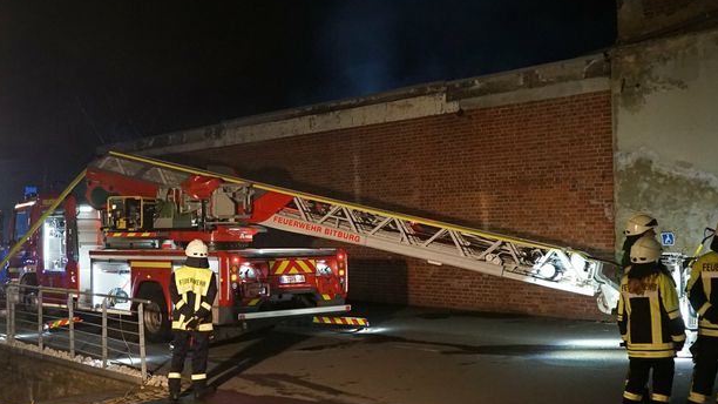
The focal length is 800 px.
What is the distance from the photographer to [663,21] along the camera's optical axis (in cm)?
1282

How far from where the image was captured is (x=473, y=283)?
617 inches

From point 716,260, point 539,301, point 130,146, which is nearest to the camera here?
point 716,260

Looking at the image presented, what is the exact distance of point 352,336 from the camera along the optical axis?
1236 centimetres

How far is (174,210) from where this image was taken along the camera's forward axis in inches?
505

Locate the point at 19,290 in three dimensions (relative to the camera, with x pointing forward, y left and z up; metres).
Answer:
(15.92, 6.73, -1.76)

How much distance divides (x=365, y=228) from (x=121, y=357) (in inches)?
154

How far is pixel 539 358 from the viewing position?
990cm

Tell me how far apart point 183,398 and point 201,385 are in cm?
26

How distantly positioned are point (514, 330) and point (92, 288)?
7.16m

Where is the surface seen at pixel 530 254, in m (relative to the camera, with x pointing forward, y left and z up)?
(10.89, -2.35, -0.72)

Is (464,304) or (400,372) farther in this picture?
(464,304)

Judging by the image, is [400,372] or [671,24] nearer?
[400,372]

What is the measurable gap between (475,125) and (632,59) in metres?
3.45

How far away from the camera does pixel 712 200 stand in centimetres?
1229

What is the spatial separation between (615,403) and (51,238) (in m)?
11.6

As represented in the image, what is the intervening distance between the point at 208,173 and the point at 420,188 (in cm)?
550

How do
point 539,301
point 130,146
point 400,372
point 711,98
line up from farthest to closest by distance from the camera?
1. point 130,146
2. point 539,301
3. point 711,98
4. point 400,372

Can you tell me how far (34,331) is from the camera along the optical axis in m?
13.9

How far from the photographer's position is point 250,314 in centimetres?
1129

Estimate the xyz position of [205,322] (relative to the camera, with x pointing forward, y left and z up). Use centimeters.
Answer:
(818, 156, -123)

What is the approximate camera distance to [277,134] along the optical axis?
64.4 ft

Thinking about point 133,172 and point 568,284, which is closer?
point 568,284
